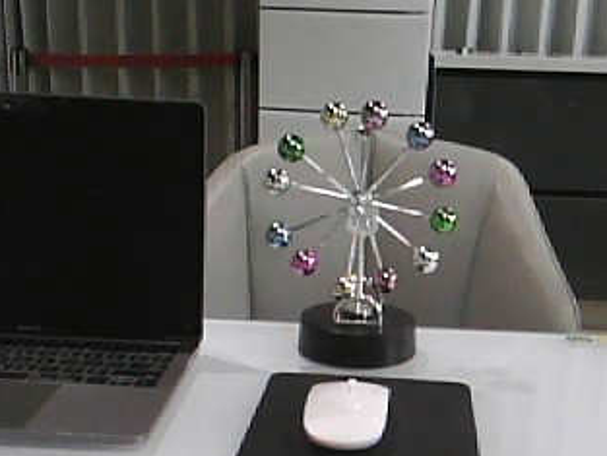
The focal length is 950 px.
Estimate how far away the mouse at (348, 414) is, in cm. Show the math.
True span: about 5.8 cm
Edges: (303, 414), (386, 414)
Span in the image = 386 - 303 = 83 px
Distance from the camera = focal length * true span / span in the image = 950 * 5.8 / 83 = 66.4 cm
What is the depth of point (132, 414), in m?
0.680
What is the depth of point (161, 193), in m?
0.818
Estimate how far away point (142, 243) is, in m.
0.826
